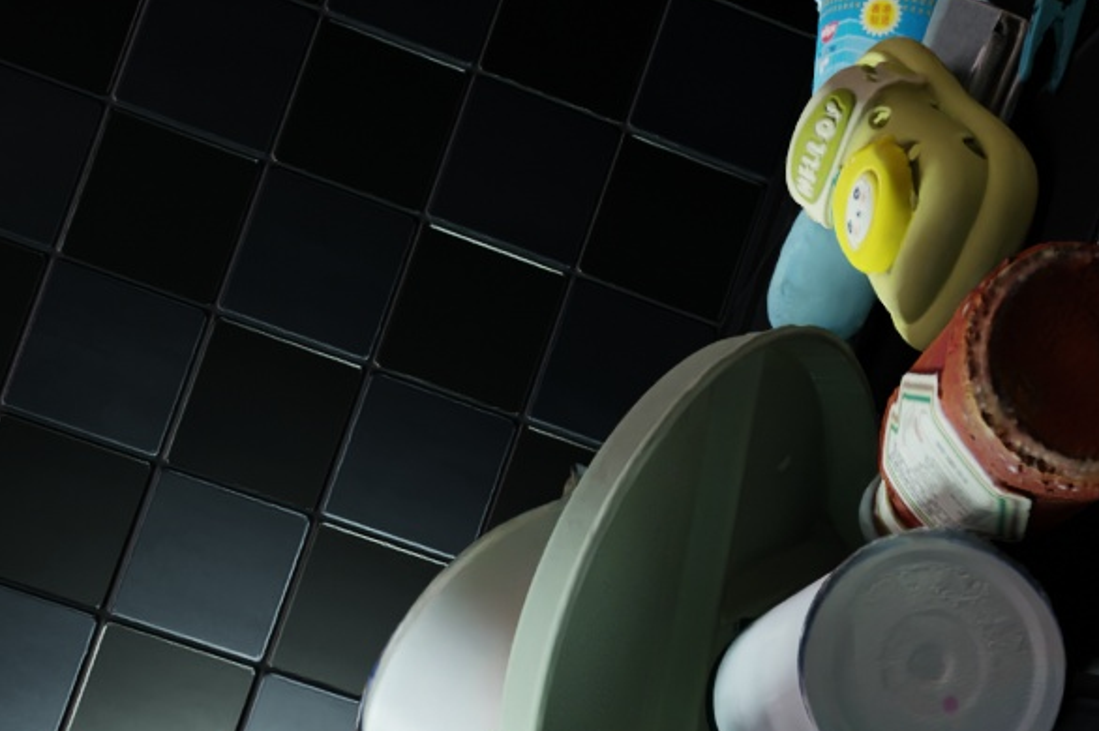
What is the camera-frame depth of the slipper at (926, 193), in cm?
70.4
